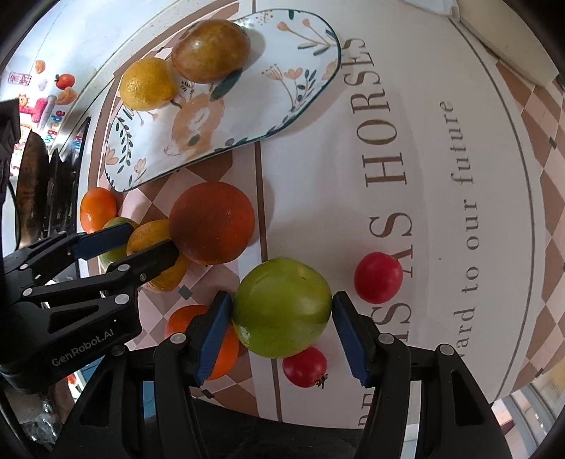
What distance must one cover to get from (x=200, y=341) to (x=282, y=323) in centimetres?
3.7

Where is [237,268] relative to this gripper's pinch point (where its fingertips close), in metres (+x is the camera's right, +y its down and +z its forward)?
(-0.034, -0.015, 0.031)

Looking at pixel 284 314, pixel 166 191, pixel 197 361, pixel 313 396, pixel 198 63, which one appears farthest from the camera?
pixel 166 191

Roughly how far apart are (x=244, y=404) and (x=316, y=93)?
261 millimetres

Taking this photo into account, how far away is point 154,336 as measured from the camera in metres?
0.205

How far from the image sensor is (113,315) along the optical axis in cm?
6.2

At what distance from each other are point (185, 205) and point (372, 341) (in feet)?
0.375

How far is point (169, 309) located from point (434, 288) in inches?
8.96

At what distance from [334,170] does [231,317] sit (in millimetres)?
109

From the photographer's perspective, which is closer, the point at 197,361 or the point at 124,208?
the point at 197,361

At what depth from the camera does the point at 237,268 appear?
0.527 ft

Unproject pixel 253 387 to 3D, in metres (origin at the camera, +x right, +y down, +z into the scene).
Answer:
(-0.025, 0.132, 0.163)

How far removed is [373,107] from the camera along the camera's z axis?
0.399 feet

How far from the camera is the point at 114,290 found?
3.18 inches

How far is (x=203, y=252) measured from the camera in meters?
0.117

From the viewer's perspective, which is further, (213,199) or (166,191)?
(166,191)

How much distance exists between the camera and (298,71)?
5.03 inches

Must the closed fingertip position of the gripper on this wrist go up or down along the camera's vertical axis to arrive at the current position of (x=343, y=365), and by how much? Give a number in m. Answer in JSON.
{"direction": "down", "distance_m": 0.056}

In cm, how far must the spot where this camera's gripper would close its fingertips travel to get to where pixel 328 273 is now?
3.4

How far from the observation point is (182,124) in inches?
6.60

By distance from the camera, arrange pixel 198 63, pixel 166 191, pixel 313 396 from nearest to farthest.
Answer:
pixel 198 63 < pixel 313 396 < pixel 166 191

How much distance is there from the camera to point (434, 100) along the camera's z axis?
0.105 meters

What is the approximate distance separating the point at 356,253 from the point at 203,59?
17.8cm

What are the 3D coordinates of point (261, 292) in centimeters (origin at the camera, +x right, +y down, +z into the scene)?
(-0.9, 2.3, 9.5)

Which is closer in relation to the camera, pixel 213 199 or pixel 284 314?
pixel 284 314

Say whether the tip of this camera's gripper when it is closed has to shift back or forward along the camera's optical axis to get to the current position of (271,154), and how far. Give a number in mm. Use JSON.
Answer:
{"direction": "forward", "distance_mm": 19}

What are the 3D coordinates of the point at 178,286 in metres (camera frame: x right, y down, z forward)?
(-0.095, 0.043, 0.183)
